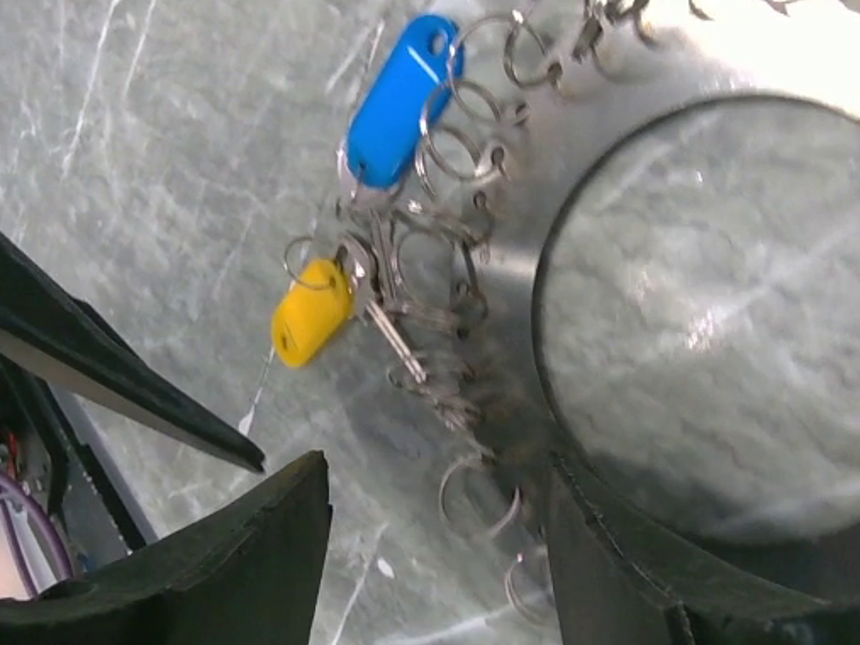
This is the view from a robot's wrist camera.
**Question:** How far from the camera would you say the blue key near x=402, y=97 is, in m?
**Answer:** about 0.174m

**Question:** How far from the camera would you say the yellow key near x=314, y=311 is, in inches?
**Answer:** about 8.4in

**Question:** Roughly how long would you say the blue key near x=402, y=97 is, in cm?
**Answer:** about 5.0cm

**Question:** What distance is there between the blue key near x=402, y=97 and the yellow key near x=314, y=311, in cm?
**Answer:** about 7.2cm

